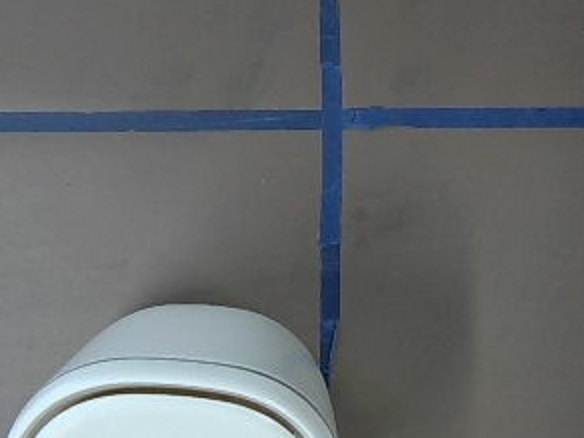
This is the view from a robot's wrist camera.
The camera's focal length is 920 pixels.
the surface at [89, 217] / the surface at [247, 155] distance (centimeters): 8.4
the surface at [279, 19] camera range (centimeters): 44.3
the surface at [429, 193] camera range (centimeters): 45.4
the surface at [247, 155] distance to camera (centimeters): 45.2
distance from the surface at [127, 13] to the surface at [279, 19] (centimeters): 7.2
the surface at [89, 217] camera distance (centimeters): 45.8
